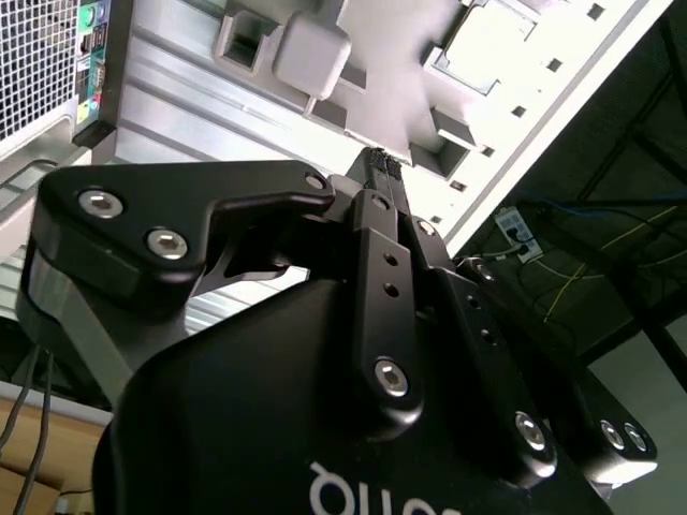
The surface at (583, 26) has a depth from the camera of 300 millimeters.
The depth of the surface at (308, 363) is 75 millimeters.
The Euclidean distance from the surface at (583, 26) to the surface at (107, 279) measures 355 millimeters.
The surface at (117, 17) lies at roughly 295 millimeters from the camera.
The surface at (288, 314) and the surface at (117, 17) sit about 315 millimeters from each other.
The distance between the lens and the surface at (70, 45) is 264 millimeters.
